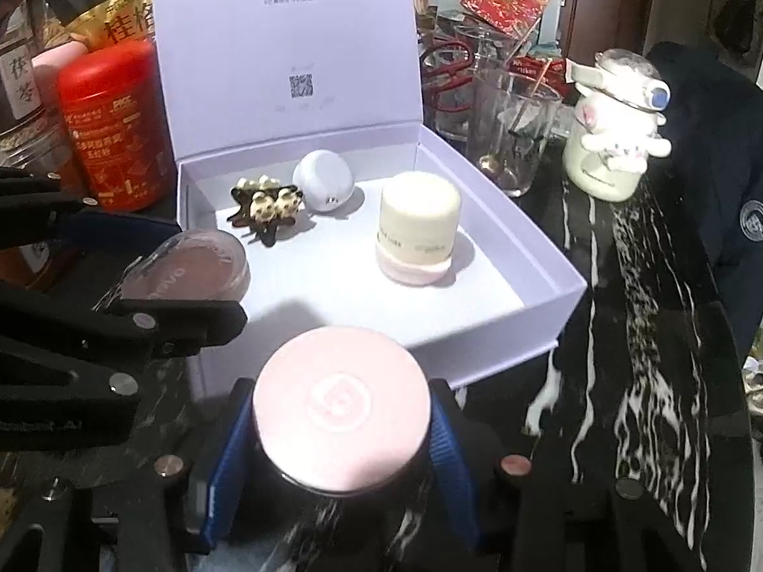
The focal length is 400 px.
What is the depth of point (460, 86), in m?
0.372
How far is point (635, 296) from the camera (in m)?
0.276
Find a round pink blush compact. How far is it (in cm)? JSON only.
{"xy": [341, 400], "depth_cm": 10.6}
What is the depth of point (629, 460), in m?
0.182
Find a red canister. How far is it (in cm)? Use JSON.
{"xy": [108, 90], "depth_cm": 26.5}
